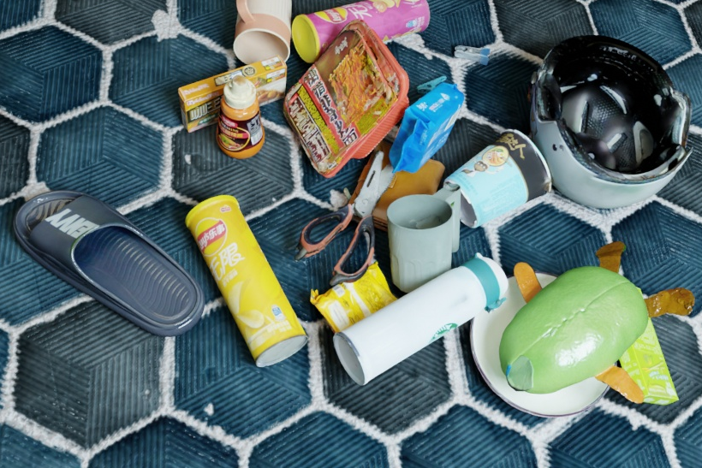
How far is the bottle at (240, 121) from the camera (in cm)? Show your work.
Edges: (240, 74), (240, 158)
Real span across the line of sight ≈ 11.3 cm
Span in pixels = 158 − 74 = 84 px
Focal length ≈ 790 px
Depth = focal length × real span / span in pixels = 790 × 11.3 / 84 = 106.3 cm
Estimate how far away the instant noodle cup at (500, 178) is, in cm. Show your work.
Edges: (460, 220), (542, 154)
Real span across the line of sight ≈ 14.5 cm
Span in pixels = √((542 − 460)² + (220 − 154)²) = 105 px
Depth = focal length × real span / span in pixels = 790 × 14.5 / 105 = 109.1 cm
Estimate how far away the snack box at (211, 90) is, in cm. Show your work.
Edges: (181, 111), (286, 75)
Real span across the line of sight ≈ 15.7 cm
Span in pixels = √((286 − 181)² + (111 − 75)²) = 111 px
Depth = focal length × real span / span in pixels = 790 × 15.7 / 111 = 111.7 cm
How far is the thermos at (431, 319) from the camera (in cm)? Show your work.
Edges: (341, 364), (503, 270)
Real span across the line of sight ≈ 22.4 cm
Span in pixels = √((503 − 341)² + (364 − 270)²) = 187 px
Depth = focal length × real span / span in pixels = 790 × 22.4 / 187 = 94.6 cm
